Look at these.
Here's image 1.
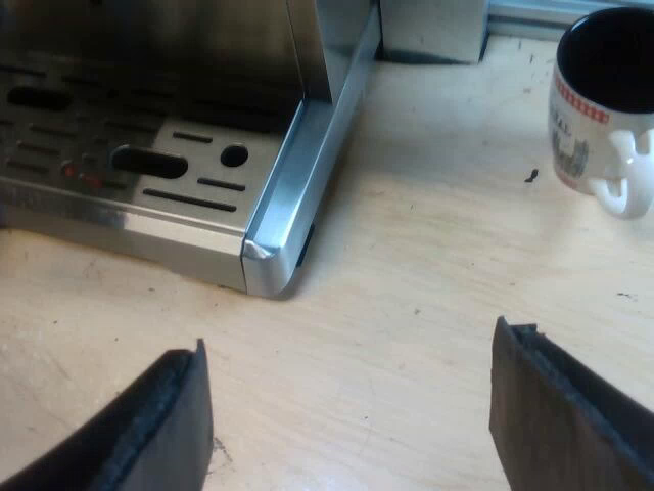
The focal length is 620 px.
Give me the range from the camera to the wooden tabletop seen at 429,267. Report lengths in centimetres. 42.2 cm, roughly.
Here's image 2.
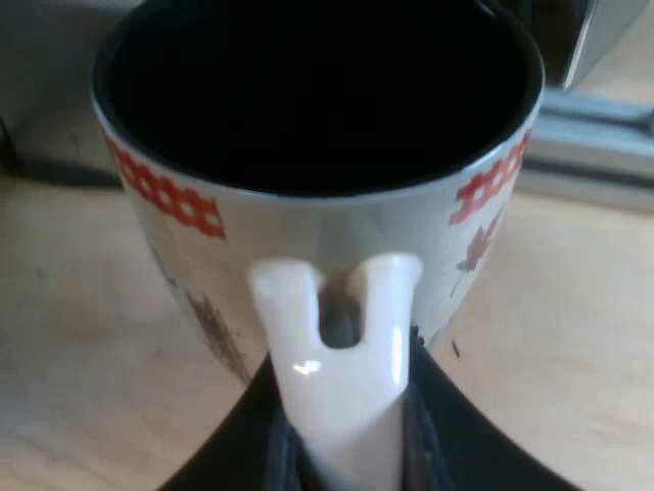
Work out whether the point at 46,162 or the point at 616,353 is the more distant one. The point at 46,162 is deeper.
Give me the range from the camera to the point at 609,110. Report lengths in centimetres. Its depth is about 25.6 cm.
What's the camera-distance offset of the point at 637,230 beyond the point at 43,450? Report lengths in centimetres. It's 5.7 cm deeper.
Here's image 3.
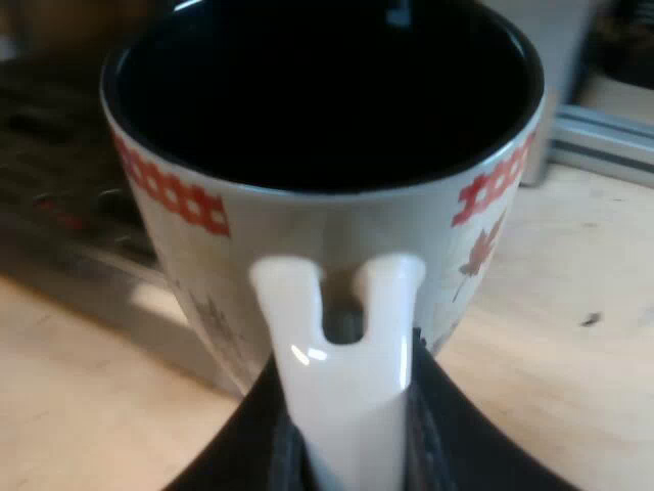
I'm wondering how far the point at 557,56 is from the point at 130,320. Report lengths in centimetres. Somewhere around 31.2 cm.
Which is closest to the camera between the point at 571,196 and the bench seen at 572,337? Closer: the bench seen at 572,337
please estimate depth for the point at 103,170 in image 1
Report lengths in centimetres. Looks like 42.8 cm.
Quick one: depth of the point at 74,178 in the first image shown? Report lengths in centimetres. Its depth is about 42.7 cm.
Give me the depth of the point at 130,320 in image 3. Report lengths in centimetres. Looks like 31.3 cm.
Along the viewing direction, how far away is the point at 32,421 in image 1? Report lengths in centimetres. Roughly 40.3 cm.
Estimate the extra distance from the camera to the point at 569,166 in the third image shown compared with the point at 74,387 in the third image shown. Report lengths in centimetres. The point at 569,166 in the third image shown is farther by 11.2 cm.
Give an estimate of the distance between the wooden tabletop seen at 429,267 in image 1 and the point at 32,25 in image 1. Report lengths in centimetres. About 32.5 cm apart.
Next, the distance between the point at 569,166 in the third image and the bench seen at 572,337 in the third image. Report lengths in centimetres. approx 15.6 cm
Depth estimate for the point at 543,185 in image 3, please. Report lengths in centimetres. Roughly 44.5 cm.
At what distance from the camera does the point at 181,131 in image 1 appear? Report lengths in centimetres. Depth: 43.6 cm.
